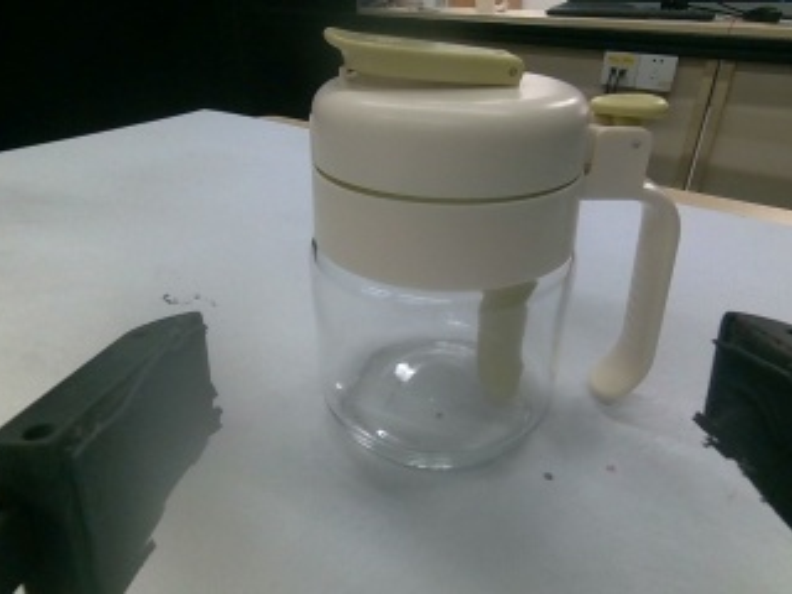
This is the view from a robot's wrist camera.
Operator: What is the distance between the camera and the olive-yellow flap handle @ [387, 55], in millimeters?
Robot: 132
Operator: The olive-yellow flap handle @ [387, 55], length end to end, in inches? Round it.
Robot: 2
